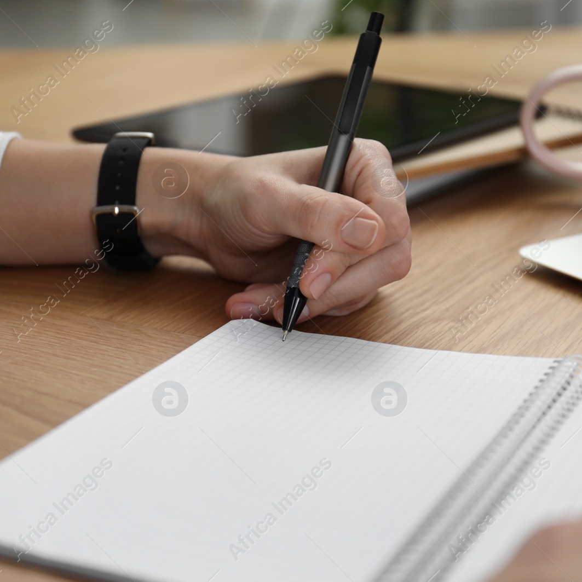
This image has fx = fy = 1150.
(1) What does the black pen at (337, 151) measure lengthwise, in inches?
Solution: 5.5 in
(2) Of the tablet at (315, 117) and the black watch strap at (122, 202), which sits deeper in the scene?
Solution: the tablet
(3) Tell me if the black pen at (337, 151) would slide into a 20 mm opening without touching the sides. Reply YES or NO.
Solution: YES
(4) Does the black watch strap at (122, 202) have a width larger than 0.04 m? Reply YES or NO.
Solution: NO
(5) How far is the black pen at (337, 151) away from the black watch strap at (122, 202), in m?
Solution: 0.101 m
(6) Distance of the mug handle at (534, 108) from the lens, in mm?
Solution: 584 mm
